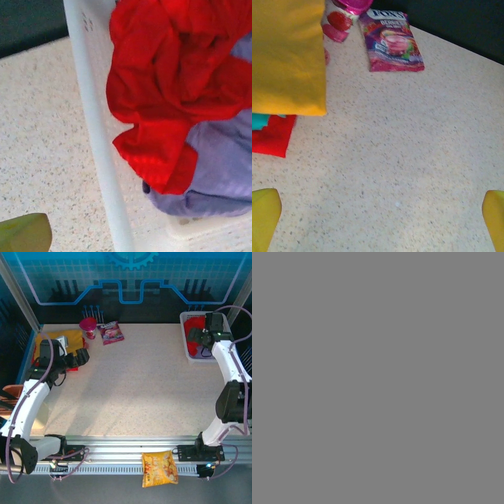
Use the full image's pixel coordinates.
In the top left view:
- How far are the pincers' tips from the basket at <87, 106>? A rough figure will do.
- ~6 in
